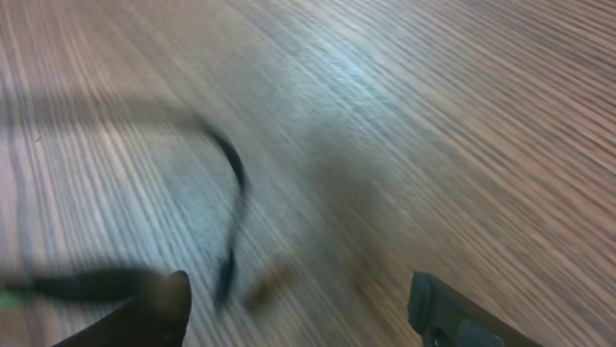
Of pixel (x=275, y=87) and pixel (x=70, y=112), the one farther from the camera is pixel (x=70, y=112).
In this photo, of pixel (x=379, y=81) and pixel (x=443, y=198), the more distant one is pixel (x=379, y=81).
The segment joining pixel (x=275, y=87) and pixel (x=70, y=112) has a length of 0.188 meters.
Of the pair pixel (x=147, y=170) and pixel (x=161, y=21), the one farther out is pixel (x=161, y=21).
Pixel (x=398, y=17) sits 0.149 meters from the camera.
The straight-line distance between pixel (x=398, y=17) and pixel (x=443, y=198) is 0.089 meters.
